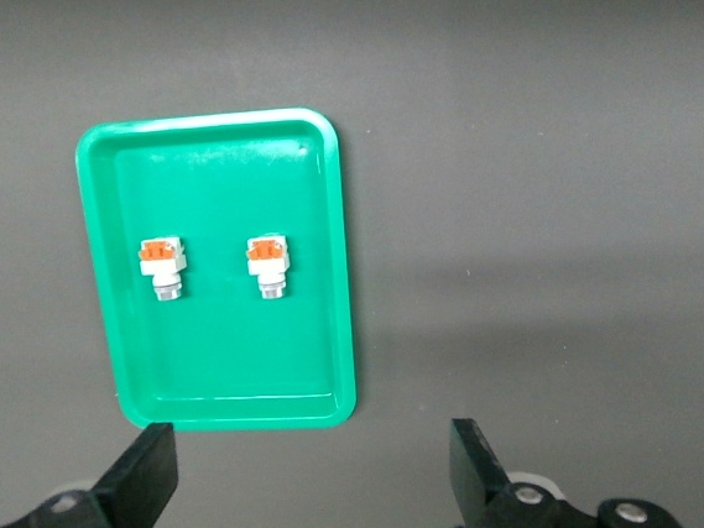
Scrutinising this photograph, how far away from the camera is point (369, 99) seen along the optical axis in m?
0.473

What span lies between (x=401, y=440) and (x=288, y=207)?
291mm

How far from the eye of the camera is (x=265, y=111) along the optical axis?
0.458 metres

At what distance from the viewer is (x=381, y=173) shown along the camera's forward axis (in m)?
0.487

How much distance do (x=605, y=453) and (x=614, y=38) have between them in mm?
431

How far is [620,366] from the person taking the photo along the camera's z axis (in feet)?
1.675

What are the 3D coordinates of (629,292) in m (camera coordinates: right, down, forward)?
(0.285, 0.029, 0.494)

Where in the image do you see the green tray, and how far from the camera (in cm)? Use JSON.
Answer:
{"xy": [230, 398], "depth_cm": 54.4}

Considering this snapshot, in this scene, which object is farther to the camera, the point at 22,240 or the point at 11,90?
the point at 22,240

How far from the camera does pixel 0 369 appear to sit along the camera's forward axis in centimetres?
55.7

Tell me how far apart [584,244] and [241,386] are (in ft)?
1.306

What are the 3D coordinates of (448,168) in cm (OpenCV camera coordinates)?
(9.6, -9.5, 48.1)

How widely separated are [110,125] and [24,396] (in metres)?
0.347

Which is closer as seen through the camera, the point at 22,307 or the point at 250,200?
the point at 250,200

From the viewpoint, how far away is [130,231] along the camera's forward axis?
514mm

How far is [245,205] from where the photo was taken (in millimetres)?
501

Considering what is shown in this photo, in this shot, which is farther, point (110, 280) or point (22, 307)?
point (22, 307)

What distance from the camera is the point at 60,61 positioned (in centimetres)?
48.4
